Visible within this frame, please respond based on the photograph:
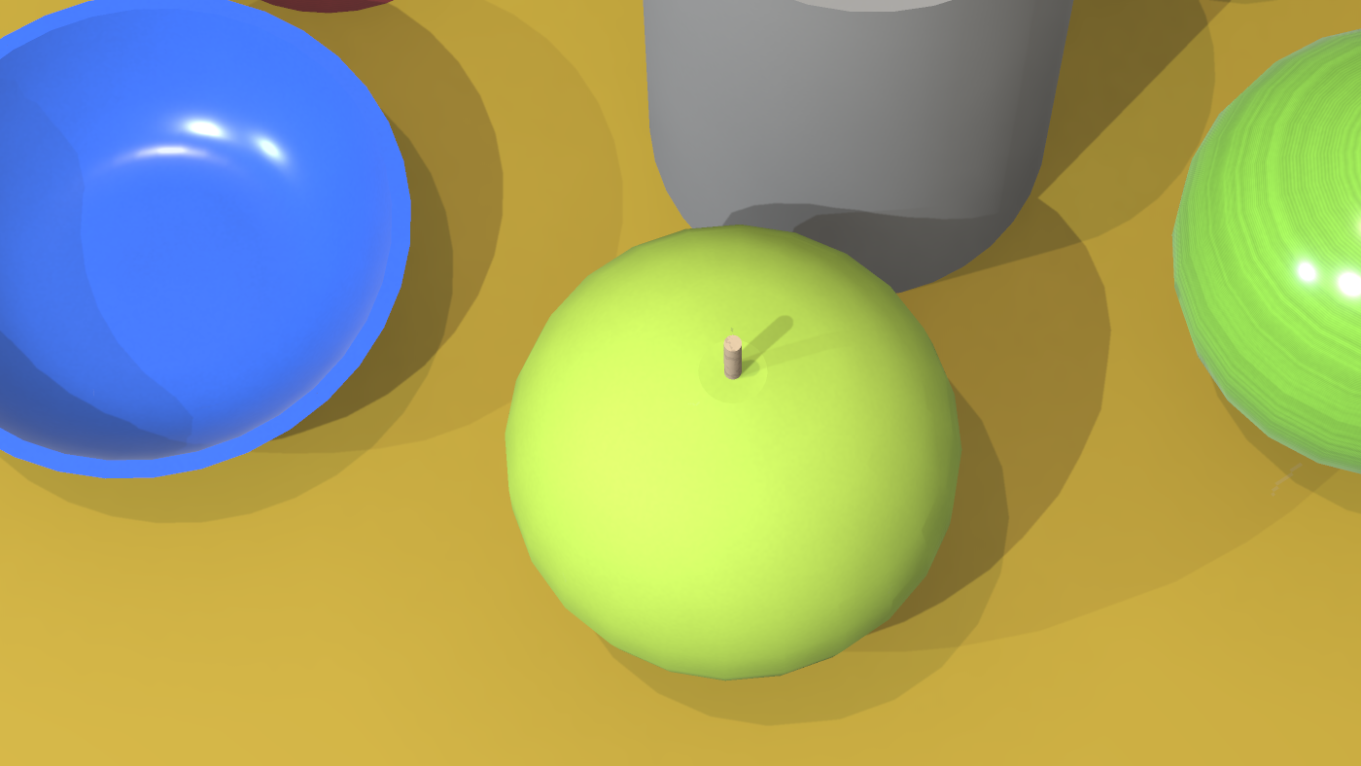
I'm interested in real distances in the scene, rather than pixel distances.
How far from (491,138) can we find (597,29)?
27mm

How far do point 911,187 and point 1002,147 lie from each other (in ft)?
0.054

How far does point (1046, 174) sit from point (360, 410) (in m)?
0.121

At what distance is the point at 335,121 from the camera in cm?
53.5

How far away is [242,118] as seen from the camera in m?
0.545

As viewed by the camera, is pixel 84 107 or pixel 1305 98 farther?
pixel 84 107

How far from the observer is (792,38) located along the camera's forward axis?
46.2 cm

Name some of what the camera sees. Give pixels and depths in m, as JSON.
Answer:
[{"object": "bowl", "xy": [185, 233], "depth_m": 0.542}]

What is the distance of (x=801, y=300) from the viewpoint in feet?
1.555

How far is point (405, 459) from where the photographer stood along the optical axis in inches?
20.89

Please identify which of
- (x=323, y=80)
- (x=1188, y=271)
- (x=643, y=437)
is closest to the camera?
(x=643, y=437)

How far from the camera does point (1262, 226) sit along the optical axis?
48.4 cm

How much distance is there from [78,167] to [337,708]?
0.103 metres

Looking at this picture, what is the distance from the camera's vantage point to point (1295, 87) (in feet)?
1.611

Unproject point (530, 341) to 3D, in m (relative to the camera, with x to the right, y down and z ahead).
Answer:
(-0.025, -0.007, 0.538)

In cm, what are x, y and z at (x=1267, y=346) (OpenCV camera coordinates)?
(8.7, -0.5, 48.7)

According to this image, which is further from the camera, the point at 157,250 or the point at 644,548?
the point at 157,250

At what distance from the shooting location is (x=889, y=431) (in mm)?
471
